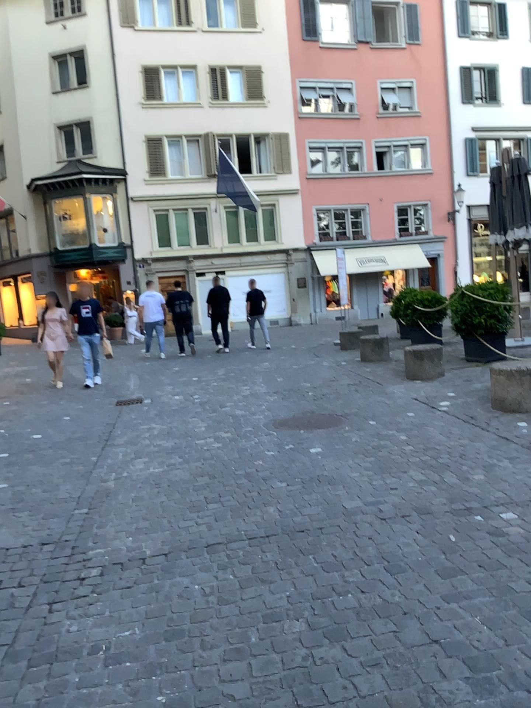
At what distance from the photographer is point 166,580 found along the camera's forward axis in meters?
2.73

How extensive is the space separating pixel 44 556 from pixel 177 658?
1.34 m

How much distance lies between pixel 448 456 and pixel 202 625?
7.96 feet

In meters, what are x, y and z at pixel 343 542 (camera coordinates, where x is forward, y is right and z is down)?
(2.94, 0.39, 0.97)

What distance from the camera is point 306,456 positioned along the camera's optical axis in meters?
4.49

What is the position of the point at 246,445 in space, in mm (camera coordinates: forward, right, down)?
(4977, -153, 833)

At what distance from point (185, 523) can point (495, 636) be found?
1.84 meters

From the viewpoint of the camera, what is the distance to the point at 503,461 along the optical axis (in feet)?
13.0

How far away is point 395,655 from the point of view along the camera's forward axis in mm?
2014

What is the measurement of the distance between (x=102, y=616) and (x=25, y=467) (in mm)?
2751

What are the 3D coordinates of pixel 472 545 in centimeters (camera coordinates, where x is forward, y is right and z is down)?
(279, 98, 94)

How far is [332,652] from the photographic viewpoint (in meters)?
2.06

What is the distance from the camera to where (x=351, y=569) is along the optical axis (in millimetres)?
2641

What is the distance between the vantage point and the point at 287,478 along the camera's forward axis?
402 centimetres

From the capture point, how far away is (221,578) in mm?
2691

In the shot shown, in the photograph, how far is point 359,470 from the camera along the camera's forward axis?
159 inches
